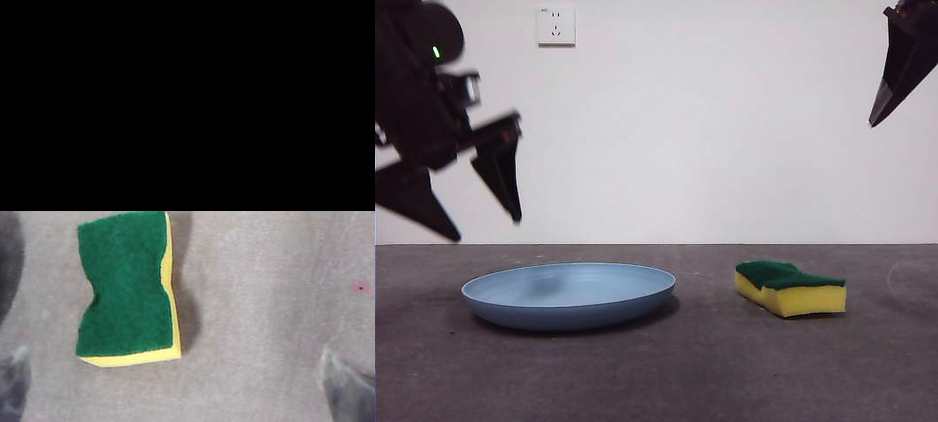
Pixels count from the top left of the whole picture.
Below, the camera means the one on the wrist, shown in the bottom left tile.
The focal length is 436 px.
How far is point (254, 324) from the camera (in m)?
0.29
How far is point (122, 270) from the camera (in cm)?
29.1
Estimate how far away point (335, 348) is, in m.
0.27
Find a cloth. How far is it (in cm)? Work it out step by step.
Location: (127, 289)
Edge pixels: (117, 214), (130, 365)
Apparent span = sqrt((130 - 117)**2 + (365 - 214)**2) = 152 px
True span ~ 10.3 cm
Depth = focal length * true span / apparent span = 436 * 10.3 / 152 = 29.5 cm
